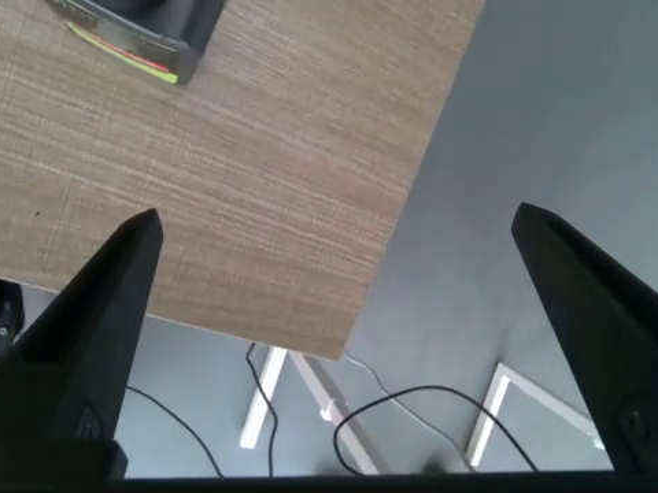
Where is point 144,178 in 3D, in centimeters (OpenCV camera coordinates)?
(-10.3, -3.8, 24.3)

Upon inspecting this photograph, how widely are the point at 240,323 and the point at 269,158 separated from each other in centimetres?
10.6

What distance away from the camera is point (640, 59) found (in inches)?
53.24

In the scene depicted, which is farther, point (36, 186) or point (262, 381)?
point (262, 381)

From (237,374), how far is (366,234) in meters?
0.872

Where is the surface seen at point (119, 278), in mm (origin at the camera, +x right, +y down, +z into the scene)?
(-44, 7, 92)

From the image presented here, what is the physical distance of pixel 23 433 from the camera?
6.1cm

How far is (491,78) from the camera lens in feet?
3.892

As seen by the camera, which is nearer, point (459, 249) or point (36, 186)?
point (36, 186)

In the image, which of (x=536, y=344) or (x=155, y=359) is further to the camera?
(x=536, y=344)

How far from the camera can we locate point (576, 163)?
4.424 feet

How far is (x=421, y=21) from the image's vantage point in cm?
28.2

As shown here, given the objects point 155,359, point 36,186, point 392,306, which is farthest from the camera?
point 392,306

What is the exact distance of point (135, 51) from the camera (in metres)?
0.174

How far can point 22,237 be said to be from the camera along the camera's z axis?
8.94 inches

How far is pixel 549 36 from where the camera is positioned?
1.221m

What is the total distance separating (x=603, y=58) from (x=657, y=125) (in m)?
0.313

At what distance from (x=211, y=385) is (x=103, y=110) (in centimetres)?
93.7

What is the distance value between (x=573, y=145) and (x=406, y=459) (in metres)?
1.036

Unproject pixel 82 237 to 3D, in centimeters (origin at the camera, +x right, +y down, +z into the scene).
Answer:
(-13.7, -0.5, 23.8)

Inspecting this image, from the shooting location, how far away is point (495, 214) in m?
1.284

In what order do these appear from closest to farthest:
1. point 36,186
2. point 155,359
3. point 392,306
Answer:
point 36,186
point 155,359
point 392,306

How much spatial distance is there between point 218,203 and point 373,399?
108.7 centimetres
